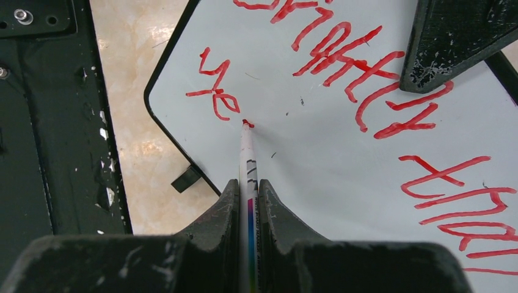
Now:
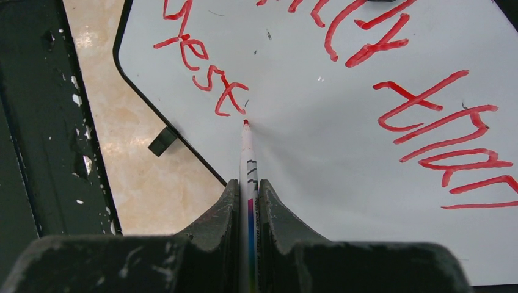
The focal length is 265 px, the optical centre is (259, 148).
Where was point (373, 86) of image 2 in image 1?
[399, 158]
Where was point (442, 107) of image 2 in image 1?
[464, 184]
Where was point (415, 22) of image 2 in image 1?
[443, 111]
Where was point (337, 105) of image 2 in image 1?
[362, 168]
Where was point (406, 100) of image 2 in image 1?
[429, 173]
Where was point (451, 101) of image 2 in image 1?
[473, 179]
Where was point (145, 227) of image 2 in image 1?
hidden
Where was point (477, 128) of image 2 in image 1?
[496, 205]
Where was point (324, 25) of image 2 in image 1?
[356, 101]
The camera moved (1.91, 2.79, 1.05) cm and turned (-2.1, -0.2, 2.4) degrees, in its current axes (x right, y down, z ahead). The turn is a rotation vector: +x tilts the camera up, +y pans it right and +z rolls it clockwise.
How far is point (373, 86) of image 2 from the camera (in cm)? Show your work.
Match in image 1: (399, 158)
Lens distortion: small
With the camera's turn undone = (399, 158) rotated by (2.1, 0.2, -2.4) degrees = (400, 142)
Parallax in y = 142 - 86 = 56 px
Pixels from centre = 142 - 148 = -6 px
Depth = (focal length * move down - pixels from centre * move ahead) / parallax = (265 * 2.79 - (-6) * 1.05) / 56 = (739.35 - (-6.3)) / 56 = 745.65 / 56 = 13.3 cm
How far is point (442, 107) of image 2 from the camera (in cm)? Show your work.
Match in image 1: (464, 184)
Lens distortion: small
With the camera's turn undone = (464, 184) rotated by (2.1, 0.2, -2.4) degrees = (466, 166)
Parallax in y = 166 - 107 = 59 px
Pixels from centre = 166 - 148 = 18 px
Depth = (focal length * move down - pixels from centre * move ahead) / parallax = (265 * 2.79 - 18 * 1.05) / 59 = (739.35 - 18.9) / 59 = 720.45 / 59 = 12.2 cm
